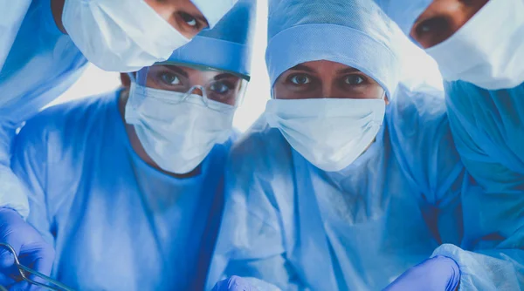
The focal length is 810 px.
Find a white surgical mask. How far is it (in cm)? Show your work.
Location: (327, 127)
Endpoints: (268, 123), (377, 131)
Apparent size = √((377 - 268)² + (131 - 123)²) = 109 px
Actual size ≈ 13.0 cm
Distance = focal length · actual size / apparent size = 810 · 13.0 / 109 = 96.6 cm
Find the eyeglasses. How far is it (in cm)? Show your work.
Location: (195, 83)
Endpoints: (137, 74), (244, 90)
Apparent size = √((244 - 137)² + (90 - 74)²) = 108 px
Actual size ≈ 13.8 cm
Distance = focal length · actual size / apparent size = 810 · 13.8 / 108 = 103.5 cm
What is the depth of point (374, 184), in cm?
99.6
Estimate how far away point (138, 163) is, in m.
1.06
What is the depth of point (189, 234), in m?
1.05
